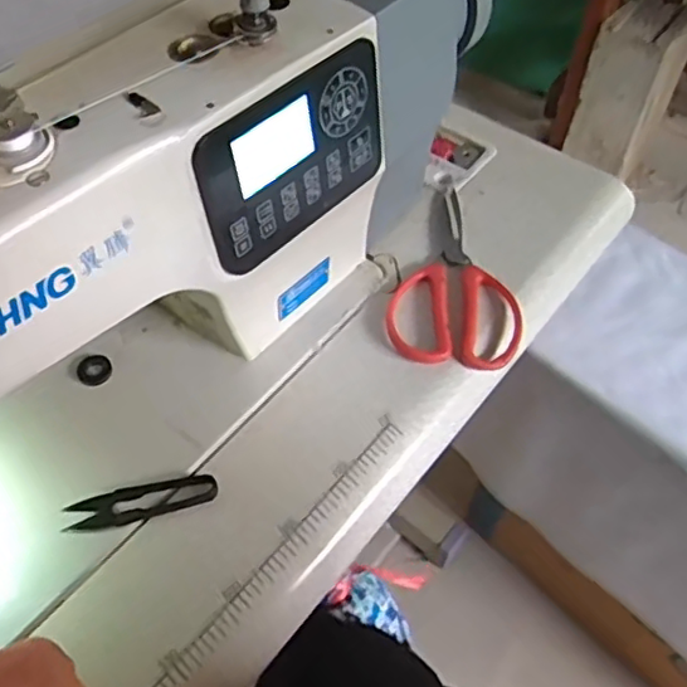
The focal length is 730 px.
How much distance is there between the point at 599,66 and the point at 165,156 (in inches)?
56.19

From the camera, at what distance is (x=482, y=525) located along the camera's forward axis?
1229 millimetres

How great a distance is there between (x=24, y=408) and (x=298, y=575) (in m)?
0.229

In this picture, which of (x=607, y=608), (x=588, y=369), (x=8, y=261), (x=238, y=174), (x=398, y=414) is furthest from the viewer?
(x=607, y=608)

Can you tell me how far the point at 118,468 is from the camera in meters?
0.502

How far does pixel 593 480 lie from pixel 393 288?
45.2cm

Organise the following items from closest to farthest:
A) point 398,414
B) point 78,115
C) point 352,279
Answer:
point 78,115 → point 398,414 → point 352,279

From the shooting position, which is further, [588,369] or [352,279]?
[588,369]

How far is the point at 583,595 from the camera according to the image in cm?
113.3

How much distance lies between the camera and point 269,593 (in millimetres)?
463

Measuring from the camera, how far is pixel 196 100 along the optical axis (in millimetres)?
382

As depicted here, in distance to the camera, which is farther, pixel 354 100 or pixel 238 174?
pixel 354 100

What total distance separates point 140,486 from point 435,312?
0.255 m

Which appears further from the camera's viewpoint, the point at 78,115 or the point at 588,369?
the point at 588,369

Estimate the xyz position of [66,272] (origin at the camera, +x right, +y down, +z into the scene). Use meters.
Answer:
(-0.139, -0.036, 0.360)

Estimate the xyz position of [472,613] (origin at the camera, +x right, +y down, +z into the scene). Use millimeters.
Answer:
(200, 418, 1190)

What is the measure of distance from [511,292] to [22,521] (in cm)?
39.8

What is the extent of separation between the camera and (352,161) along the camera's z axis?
19.26 inches

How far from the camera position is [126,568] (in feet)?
1.522

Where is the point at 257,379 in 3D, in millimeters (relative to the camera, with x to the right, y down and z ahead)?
(-65, 26, 553)

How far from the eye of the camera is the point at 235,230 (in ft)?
1.418

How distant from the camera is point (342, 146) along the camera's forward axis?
47.4 cm

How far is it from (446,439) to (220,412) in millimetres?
166
